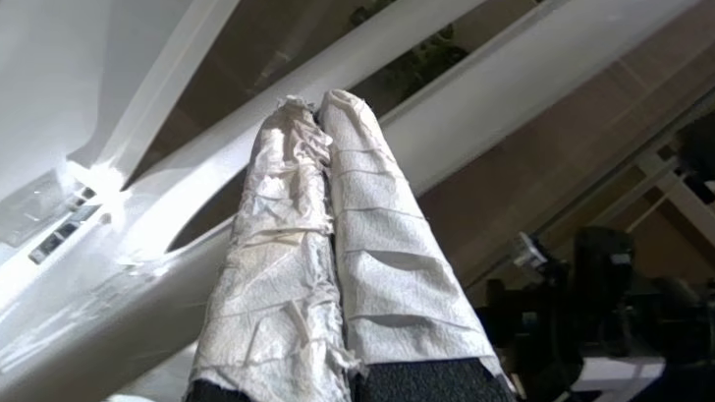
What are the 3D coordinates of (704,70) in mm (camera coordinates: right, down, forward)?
(572, -222, 1164)

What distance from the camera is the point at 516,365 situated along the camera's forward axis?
0.671 meters

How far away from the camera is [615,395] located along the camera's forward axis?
2.211ft

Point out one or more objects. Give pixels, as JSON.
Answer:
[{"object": "raised seat", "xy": [510, 55]}]

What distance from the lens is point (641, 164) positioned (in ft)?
4.006

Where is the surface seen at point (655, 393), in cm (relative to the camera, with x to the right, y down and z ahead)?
(27.6, 18.0, 67.5)

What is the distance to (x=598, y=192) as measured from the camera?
1.243 metres

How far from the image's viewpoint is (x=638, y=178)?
4.019ft

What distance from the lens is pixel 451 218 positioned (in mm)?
1412

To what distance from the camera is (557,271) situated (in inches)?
25.89

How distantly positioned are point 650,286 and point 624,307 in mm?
37

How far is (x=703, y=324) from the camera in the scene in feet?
2.145
